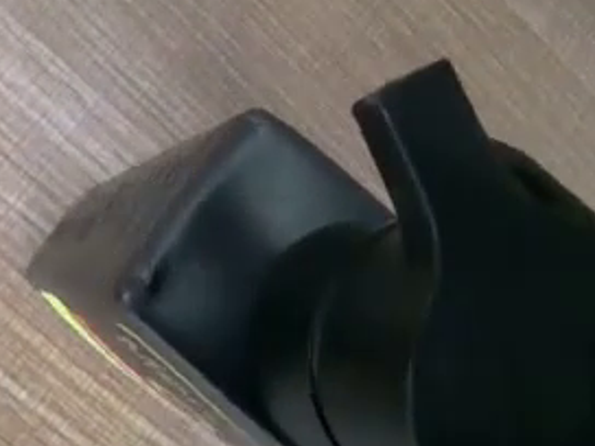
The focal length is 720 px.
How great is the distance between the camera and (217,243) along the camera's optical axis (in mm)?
89

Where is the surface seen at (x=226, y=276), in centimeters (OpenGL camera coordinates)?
(-0.9, -0.7, -8.9)

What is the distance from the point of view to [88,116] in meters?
0.181

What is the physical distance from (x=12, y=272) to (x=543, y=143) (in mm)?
175

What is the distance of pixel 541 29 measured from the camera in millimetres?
258

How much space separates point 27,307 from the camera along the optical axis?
0.171 meters

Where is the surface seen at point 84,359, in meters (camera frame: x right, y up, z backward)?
(-0.055, -0.035, -0.178)

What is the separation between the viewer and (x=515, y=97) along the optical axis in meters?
0.251

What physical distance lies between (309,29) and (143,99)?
0.056 meters

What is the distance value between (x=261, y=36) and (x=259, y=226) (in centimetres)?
12.7

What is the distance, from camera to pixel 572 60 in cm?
26.3

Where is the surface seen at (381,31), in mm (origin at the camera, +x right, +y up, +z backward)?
(24, 58, -227)

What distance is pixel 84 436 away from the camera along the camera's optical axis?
17.7cm

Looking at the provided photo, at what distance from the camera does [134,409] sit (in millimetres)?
183

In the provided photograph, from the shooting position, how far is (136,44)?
0.188m
